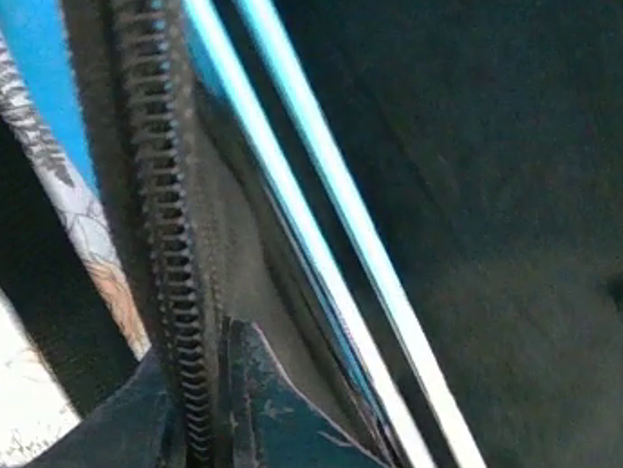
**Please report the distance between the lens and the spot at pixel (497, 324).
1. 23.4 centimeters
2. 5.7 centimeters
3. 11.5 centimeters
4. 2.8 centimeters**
1.

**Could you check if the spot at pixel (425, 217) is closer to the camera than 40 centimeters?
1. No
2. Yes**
2.

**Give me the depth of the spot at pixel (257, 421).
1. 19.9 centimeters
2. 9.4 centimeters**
2.

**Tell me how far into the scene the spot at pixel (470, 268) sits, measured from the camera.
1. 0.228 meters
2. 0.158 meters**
1.

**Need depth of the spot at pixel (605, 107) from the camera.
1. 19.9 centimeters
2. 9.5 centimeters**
1.

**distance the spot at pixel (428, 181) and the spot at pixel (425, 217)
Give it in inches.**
0.4 inches

